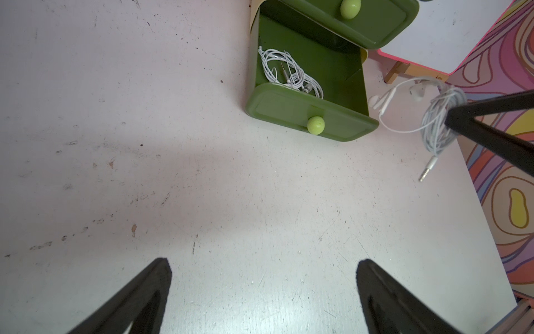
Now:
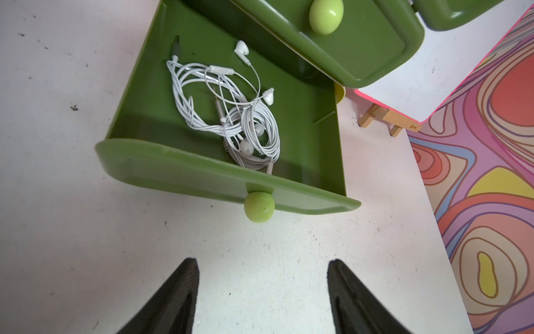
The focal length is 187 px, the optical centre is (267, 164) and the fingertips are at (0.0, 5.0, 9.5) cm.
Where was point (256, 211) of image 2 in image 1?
[314, 126]
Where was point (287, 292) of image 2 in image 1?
[333, 184]
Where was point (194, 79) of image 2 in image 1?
[270, 58]
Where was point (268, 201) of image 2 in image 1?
[321, 121]
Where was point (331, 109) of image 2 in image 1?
[358, 67]
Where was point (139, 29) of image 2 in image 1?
[236, 35]
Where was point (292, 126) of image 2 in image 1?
[331, 84]
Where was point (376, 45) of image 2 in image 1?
[386, 18]
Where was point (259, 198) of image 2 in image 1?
[315, 119]
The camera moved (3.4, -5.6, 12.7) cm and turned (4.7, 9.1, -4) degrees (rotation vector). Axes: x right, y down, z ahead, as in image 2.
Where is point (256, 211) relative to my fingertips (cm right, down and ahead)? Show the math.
In image 1: (314, 126)
Lens distortion: small, but non-square pixels can throw off triangulation
Depth by eye ≈ 13.7 cm
Right of the camera ≈ -0.8 cm
Down from the camera ≈ 3.2 cm
From the fingertips = (right, down, depth) - fingertips = (-0.8, 3.2, 13.7) - (0.0, 5.0, 9.5) = (-0.8, -1.8, 4.2) cm
Would the fingertips close on that exact spot? no
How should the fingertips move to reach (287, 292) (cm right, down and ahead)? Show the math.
In image 1: (333, 184)
Lens distortion: small
Without the rotation = (333, 184) rotated by (-4.7, -9.1, 4) degrees = (300, 202)
Shift in y = 202 - 292 = -90 px
Pixels from centre = 202 - 164 = 38 px
Depth = (focal length * move down - pixels from centre * move ahead) / shift = (187 * (-5.6) - 38 * 12.7) / (-90) = (-1047.2 - 482.6) / (-90) = -1529.8 / (-90) = 17.0 cm
Right of the camera ≈ 1.8 cm
Down from the camera ≈ 11.0 cm
From the fingertips = (right, down, depth) - fingertips = (1.8, 11.0, 17.0) - (0.0, 5.0, 9.5) = (1.8, 6.0, 7.5) cm
Would the fingertips close on that exact spot? no
